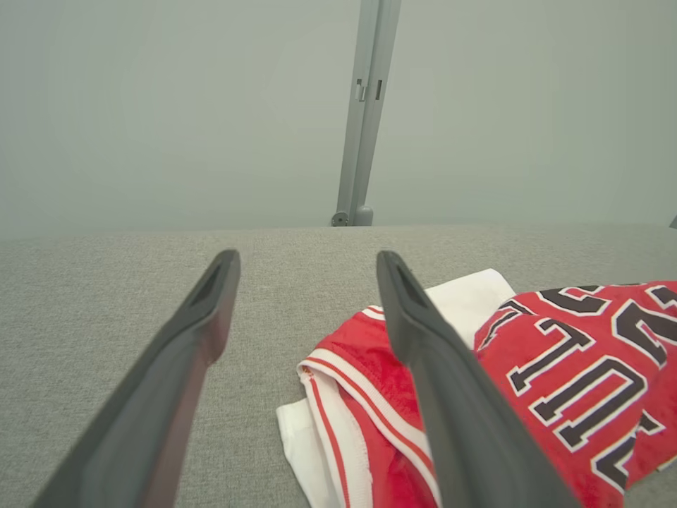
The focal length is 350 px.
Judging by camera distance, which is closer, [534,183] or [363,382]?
[363,382]

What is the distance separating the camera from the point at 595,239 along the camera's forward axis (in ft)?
1.579

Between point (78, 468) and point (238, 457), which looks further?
point (238, 457)

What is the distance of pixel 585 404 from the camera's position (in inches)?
7.48

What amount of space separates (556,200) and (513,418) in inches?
38.04

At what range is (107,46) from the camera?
47.9 centimetres

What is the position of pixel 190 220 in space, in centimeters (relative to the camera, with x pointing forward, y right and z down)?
(67.1, -30.3, -6.9)

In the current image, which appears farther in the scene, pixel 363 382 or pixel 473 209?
pixel 473 209

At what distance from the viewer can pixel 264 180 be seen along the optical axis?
667 millimetres

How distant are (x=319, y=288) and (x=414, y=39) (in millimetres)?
529

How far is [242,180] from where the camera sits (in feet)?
2.144

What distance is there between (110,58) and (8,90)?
0.576ft

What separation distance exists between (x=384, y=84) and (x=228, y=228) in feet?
1.358

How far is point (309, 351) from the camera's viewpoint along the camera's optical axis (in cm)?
24.8

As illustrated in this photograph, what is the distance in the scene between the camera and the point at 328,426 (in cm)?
19.4

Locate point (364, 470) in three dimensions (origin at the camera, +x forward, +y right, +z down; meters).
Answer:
(0.181, 0.013, 0.111)

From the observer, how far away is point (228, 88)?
561 mm

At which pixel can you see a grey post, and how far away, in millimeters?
[364, 112], 656 millimeters
